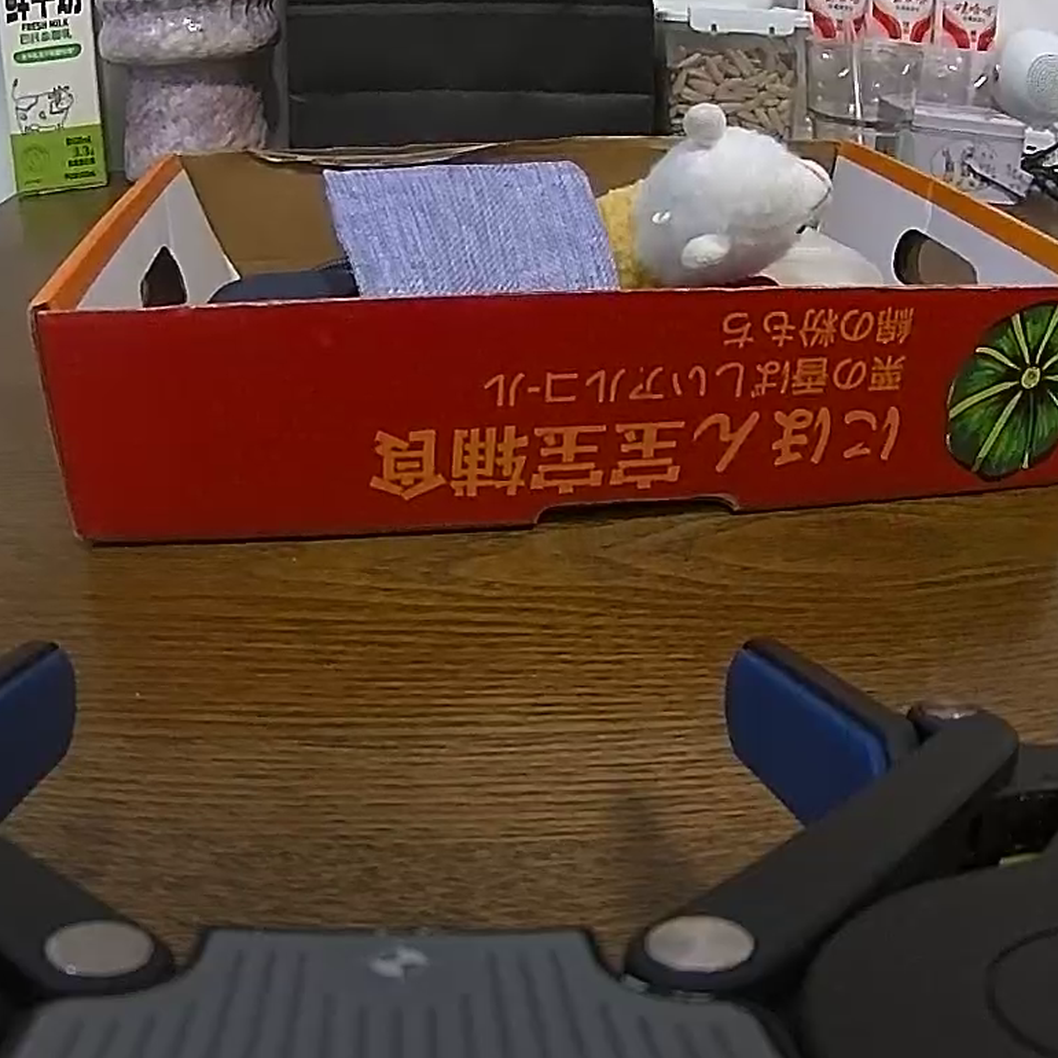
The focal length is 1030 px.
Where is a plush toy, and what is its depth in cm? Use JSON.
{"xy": [727, 198], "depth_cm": 31.2}
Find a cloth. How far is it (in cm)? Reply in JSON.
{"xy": [422, 230], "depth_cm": 34.7}
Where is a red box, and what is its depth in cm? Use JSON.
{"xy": [414, 410], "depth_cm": 26.9}
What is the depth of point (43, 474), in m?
0.33
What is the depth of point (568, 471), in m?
0.28
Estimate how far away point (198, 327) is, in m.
0.26
